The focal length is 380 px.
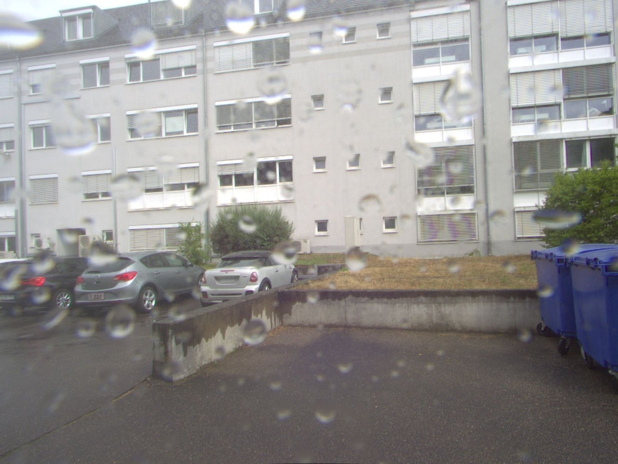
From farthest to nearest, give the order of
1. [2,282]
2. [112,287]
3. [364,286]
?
[2,282] → [112,287] → [364,286]

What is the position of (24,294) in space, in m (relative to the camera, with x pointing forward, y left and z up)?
(9.57, 7.12, -1.51)

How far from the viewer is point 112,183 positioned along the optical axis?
2153cm

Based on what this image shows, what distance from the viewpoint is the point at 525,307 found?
5782mm

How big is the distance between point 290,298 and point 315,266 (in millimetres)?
6651

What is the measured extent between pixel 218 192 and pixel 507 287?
16.1m

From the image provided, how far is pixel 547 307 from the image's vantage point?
220 inches

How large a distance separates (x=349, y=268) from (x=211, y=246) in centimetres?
893

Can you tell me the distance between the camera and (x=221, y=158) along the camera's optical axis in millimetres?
20220

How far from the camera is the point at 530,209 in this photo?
17.1 metres

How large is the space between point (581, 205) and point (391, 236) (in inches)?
302

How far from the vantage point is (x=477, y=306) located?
19.6ft

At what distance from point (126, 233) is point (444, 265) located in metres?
16.9

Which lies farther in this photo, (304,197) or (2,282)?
(304,197)

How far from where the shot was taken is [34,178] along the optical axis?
2249 cm

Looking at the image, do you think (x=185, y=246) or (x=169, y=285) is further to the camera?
(x=185, y=246)

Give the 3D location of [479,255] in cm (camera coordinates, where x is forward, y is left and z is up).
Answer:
(1609, -730, -98)

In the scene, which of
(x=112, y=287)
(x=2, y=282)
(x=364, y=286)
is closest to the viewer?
(x=364, y=286)

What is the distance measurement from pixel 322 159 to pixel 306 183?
148 centimetres

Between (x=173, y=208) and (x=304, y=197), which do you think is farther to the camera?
(x=173, y=208)

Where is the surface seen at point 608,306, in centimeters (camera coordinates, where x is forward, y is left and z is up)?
(350, -281, -67)

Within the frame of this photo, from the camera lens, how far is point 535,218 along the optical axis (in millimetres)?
14408

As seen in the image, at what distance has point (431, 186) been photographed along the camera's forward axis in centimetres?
1815
